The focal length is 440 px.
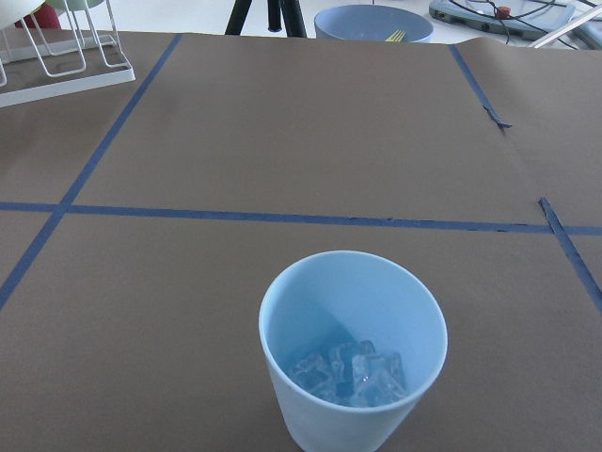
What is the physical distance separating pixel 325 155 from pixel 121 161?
0.626 feet

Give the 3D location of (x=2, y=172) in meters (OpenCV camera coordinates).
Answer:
(-0.266, -0.049, 0.387)

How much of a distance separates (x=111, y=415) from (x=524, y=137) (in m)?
0.444

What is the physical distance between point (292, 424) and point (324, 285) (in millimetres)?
66

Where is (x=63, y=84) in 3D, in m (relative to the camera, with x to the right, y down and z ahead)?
(-0.269, -0.163, 0.493)

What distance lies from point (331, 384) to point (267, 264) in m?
0.117

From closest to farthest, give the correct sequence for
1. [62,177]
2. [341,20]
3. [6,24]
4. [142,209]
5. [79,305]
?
[79,305] < [142,209] < [62,177] < [6,24] < [341,20]

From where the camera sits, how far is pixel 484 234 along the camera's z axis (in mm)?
345

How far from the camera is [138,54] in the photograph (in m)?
0.587

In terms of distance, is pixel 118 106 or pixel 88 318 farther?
pixel 118 106

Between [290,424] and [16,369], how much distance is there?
0.542 feet

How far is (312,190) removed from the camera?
15.00 inches

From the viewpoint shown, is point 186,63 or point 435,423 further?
point 186,63

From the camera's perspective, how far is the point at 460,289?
11.95 inches

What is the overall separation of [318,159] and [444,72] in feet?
0.877

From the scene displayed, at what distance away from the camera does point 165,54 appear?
1.935 ft

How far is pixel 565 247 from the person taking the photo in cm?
33.7

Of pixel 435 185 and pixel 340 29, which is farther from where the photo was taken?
pixel 340 29

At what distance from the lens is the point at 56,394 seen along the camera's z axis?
242 millimetres

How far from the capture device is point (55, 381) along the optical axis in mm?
247

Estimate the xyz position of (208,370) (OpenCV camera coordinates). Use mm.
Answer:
(-54, 83, 254)

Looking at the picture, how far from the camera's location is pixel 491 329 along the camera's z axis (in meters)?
0.280

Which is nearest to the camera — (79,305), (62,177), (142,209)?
(79,305)
